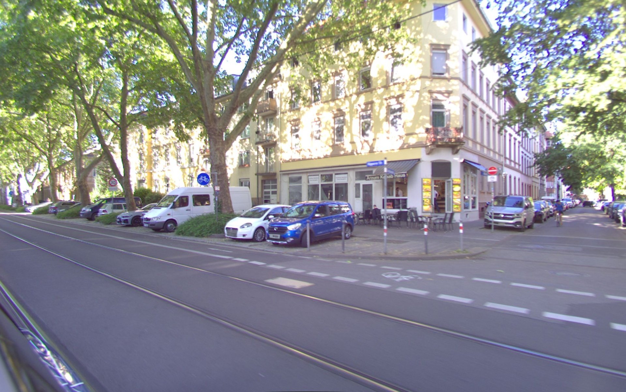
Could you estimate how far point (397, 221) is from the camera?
2166cm

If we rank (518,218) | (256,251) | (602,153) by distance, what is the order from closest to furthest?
(256,251), (518,218), (602,153)

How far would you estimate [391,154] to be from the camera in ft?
73.9

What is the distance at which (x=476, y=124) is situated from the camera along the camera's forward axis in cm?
2487

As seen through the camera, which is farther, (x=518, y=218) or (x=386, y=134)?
(x=386, y=134)

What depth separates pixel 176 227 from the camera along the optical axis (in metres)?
17.8

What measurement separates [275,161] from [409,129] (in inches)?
513

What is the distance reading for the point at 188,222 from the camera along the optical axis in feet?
55.2

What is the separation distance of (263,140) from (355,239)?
1904cm

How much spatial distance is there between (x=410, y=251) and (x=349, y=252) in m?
2.04

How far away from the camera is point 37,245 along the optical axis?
40.9 ft

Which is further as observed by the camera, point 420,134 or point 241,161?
point 241,161

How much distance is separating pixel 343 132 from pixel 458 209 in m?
9.87

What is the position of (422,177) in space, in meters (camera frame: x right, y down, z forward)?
(7.45, -1.09, 21.13)

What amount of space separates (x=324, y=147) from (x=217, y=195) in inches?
464

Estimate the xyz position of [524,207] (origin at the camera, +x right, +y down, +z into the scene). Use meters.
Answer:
(11.70, 0.65, 17.56)

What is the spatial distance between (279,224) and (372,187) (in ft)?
41.8

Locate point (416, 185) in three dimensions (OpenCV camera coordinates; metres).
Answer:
(7.08, -0.61, 21.34)

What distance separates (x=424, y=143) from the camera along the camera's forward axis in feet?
69.4

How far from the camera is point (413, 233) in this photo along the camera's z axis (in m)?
16.8

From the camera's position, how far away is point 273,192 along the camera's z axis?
101ft

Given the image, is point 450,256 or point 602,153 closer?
point 450,256

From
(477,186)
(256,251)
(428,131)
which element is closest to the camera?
(256,251)
